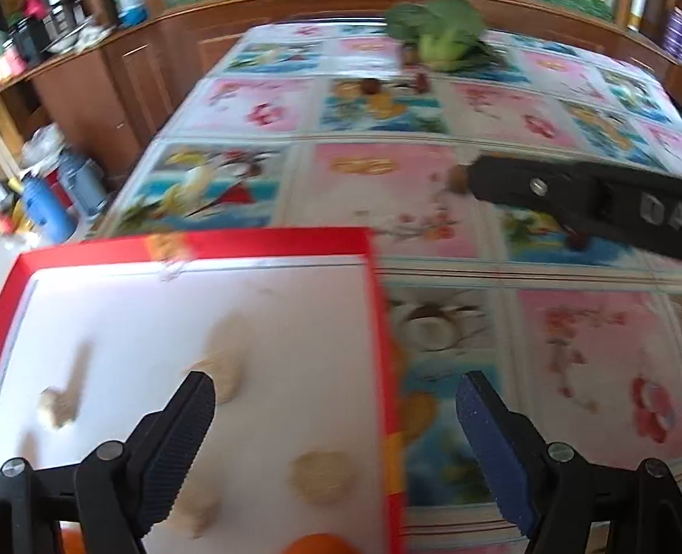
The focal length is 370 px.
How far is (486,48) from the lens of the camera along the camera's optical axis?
37.7 centimetres

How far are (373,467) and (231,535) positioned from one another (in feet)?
0.236

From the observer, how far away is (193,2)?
97.4cm

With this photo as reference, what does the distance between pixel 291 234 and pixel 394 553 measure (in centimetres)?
16.4

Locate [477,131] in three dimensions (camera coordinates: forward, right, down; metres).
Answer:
(0.316, 0.130, -0.138)

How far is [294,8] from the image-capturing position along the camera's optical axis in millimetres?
980

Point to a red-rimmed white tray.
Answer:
[380, 365]

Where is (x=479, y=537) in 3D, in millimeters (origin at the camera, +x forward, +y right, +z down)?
(130, 64, 119)

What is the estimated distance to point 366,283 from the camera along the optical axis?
0.683 feet

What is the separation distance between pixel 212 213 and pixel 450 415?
21.0cm

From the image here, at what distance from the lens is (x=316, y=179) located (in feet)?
0.916

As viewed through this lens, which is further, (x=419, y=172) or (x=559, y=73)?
(x=559, y=73)

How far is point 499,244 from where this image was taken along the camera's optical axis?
234 millimetres

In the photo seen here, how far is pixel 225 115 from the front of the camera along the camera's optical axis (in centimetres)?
34.3

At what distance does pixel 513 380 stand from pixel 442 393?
41mm

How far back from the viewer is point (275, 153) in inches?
11.96

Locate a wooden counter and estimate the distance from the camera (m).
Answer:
[54, 65], 0.896 m

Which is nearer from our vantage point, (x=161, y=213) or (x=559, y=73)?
(x=161, y=213)

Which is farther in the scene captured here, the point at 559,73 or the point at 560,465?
the point at 559,73
